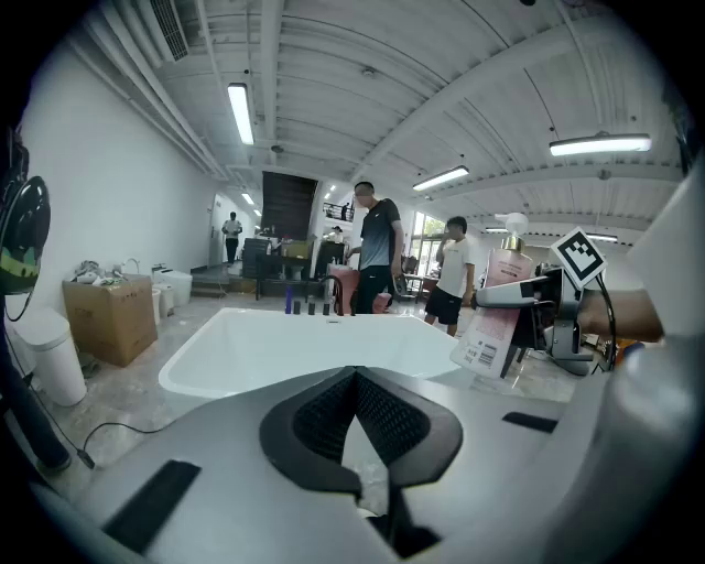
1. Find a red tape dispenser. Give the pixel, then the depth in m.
I'd need a view that shows the red tape dispenser, and this one doesn't.
2. What's the 3D distance the bottle seen at [488, 331] to the point at [343, 148]? Reply in plain English.
Best guess: 3.47m.
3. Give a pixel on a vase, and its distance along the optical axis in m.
The camera can't see the vase from here.
4. Taking 0.6m as the threshold, is the point at [354, 349] beyond it from the camera? (yes/no)
Yes.
5. What's the as-the-crow-flies distance from the point at [402, 167] to the point at [340, 171]? Reply in plain English.
About 1.41m, straight-line.
